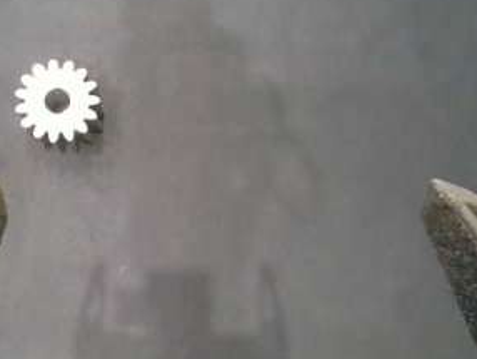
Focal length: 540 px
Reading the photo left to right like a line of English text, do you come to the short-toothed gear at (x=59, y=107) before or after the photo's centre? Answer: Before.
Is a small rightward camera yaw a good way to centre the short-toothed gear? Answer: No.
